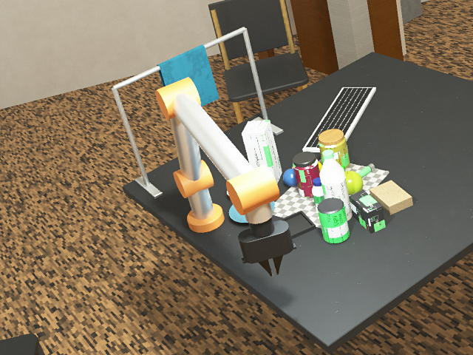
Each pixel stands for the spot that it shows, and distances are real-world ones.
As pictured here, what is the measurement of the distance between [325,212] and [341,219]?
0.051 metres

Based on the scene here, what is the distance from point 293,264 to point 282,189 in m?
0.378

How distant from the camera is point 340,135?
2.355m

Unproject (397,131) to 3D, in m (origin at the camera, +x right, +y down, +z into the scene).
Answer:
(0.538, -0.154, 2.524)

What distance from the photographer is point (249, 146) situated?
2.359 metres

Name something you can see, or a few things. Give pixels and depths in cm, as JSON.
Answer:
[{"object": "can", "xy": [333, 220], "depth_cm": 205.2}, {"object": "bottle", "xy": [335, 181], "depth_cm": 209.8}]

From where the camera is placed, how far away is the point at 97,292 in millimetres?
3630

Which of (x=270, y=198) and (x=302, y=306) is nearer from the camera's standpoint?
(x=270, y=198)

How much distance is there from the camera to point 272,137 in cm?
239.0

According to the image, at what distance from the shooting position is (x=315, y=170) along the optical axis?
2.267m

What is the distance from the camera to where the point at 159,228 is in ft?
13.012

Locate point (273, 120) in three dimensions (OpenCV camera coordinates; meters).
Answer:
(0.137, -0.208, 2.786)

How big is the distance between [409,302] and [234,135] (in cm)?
102.8

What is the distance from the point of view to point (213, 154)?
5.877ft

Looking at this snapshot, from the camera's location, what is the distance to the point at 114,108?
5.387m

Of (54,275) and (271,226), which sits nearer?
(271,226)

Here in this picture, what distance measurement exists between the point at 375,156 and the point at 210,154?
0.802 metres

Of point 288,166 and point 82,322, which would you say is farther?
point 82,322
